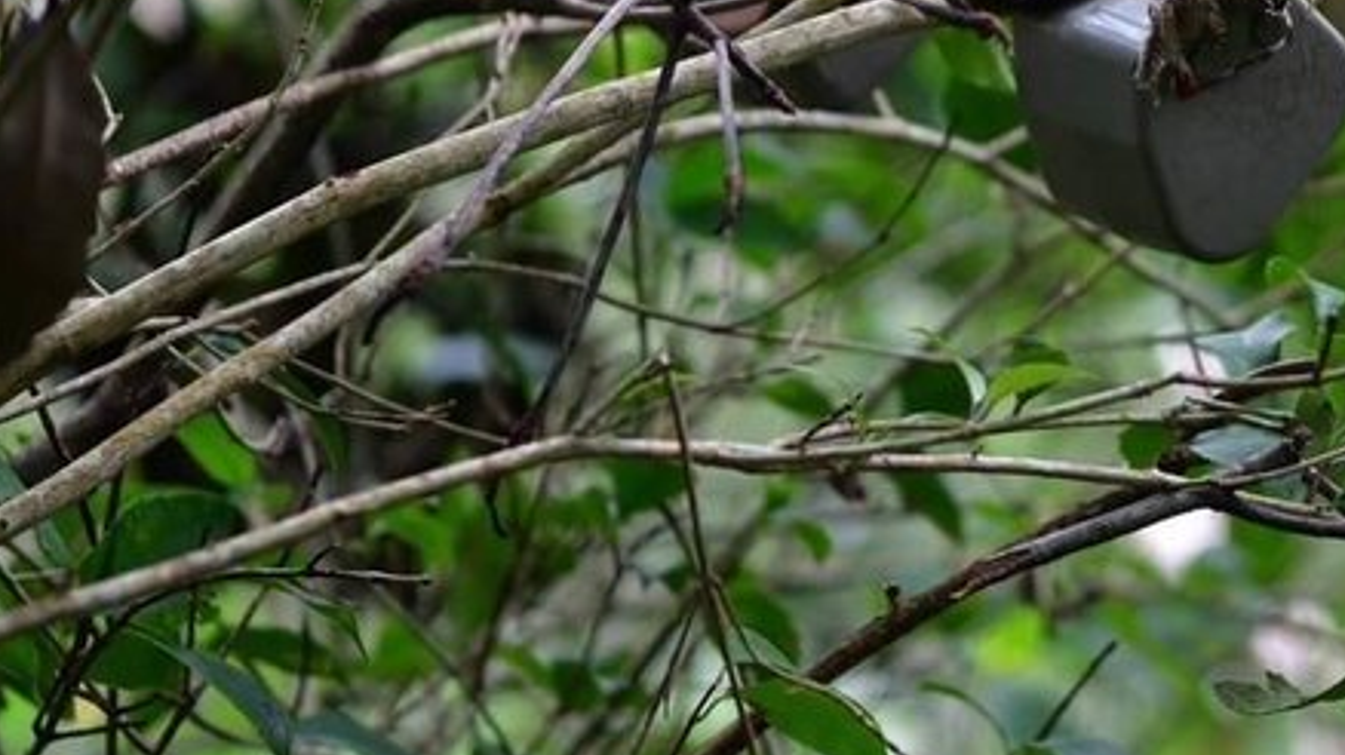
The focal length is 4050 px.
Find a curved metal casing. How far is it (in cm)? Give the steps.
Position in the image: (1177, 139)
Opposite edges: (1014, 75), (1325, 154)
Span in pixels = √((1325 − 1014)² + (154 − 75)²) = 321 px
Actual span ≈ 6.6 cm
Depth = focal length × actual span / span in pixels = 4050 × 6.6 / 321 = 83.3 cm
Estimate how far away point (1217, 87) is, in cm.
82.8
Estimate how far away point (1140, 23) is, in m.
0.82
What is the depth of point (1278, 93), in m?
0.84
